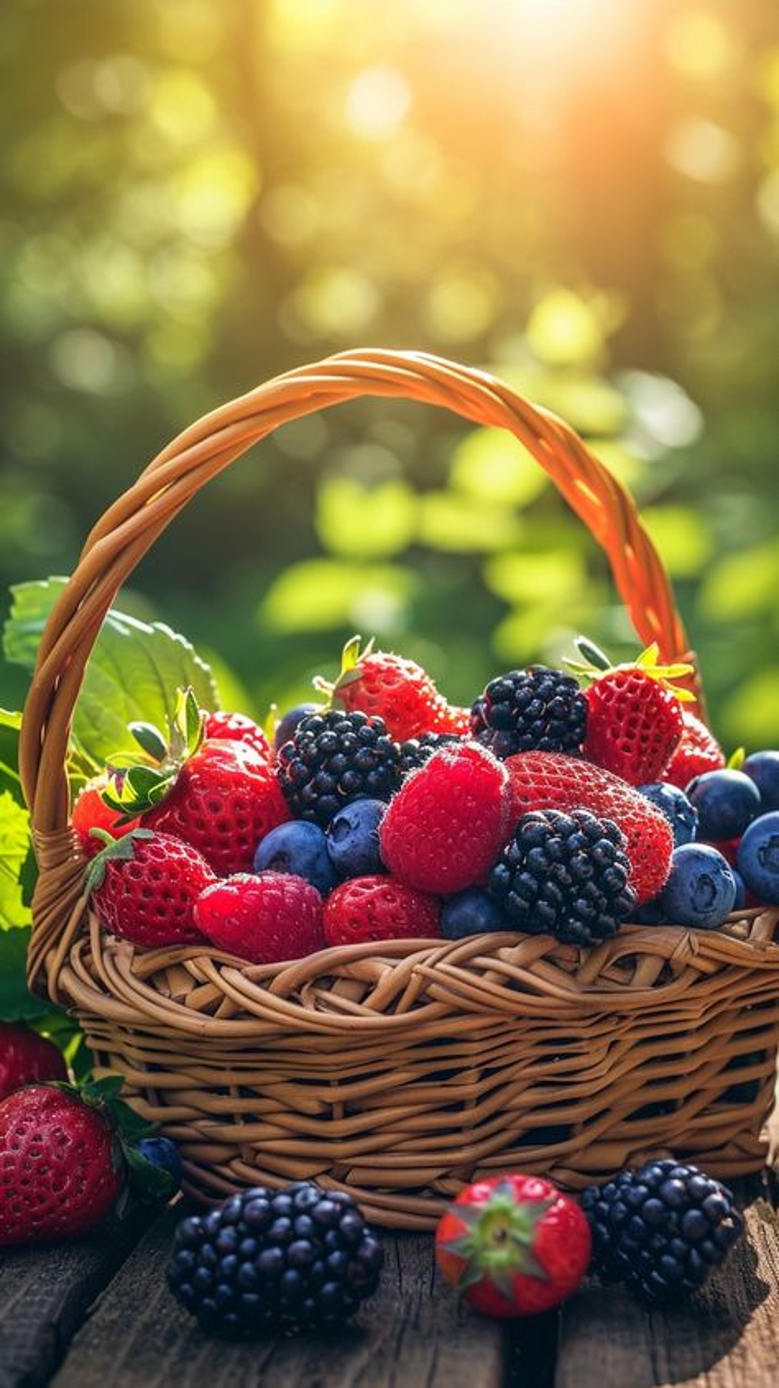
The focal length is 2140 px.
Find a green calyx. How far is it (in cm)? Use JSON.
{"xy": [641, 662], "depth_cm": 37.8}
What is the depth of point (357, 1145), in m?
0.338
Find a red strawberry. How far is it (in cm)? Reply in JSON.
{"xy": [602, 802], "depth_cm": 35.3}
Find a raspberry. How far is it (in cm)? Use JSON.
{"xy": [447, 820], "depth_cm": 33.9}
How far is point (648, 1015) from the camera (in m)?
0.343
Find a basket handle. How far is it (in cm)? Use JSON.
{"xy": [207, 462], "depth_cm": 35.9}
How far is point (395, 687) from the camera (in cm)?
39.3
